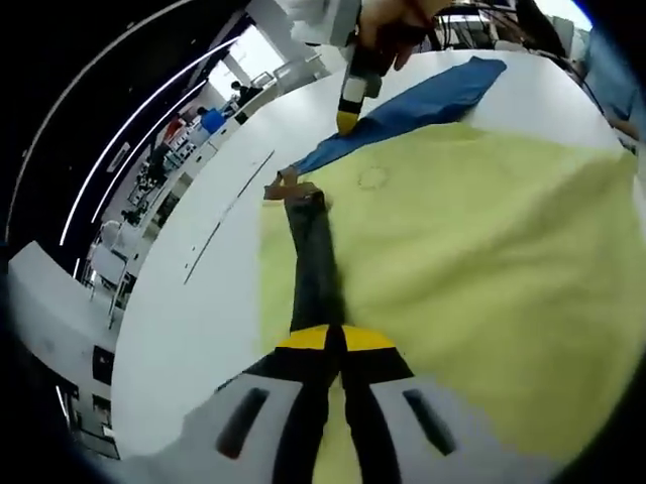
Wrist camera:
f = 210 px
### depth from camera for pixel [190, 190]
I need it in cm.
67.1

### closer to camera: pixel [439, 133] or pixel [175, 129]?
pixel [439, 133]

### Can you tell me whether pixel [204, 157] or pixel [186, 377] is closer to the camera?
pixel [186, 377]

